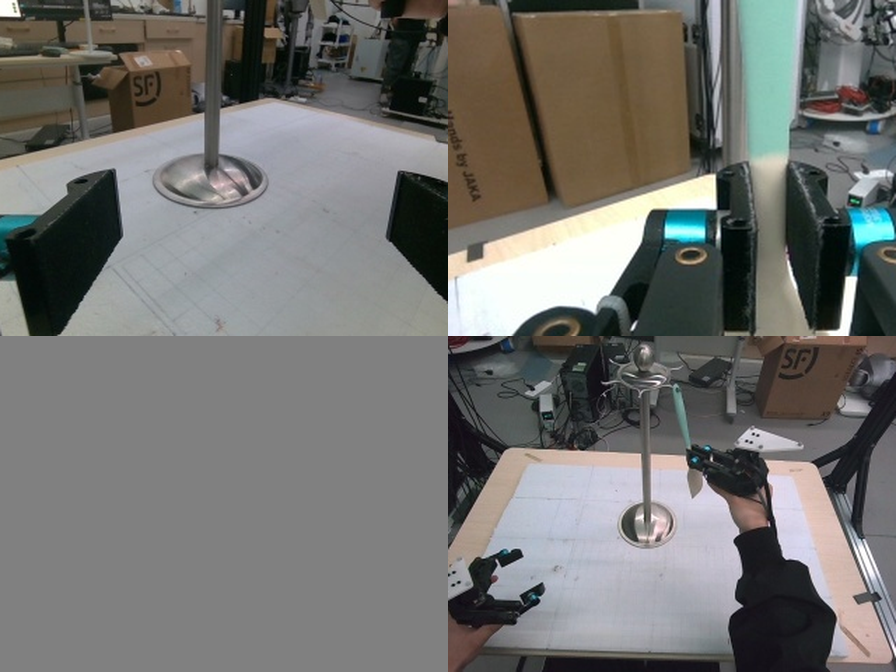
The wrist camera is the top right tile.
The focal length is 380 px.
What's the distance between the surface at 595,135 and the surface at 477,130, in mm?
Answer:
Approx. 508 mm
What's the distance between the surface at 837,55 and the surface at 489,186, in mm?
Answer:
Approx. 2460 mm
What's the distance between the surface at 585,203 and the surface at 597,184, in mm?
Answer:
Approx. 119 mm
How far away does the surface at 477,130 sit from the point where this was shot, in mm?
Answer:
Approx. 1848 mm
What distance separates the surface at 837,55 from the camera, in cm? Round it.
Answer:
Approx. 277 cm
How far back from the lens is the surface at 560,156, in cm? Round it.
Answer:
Approx. 195 cm
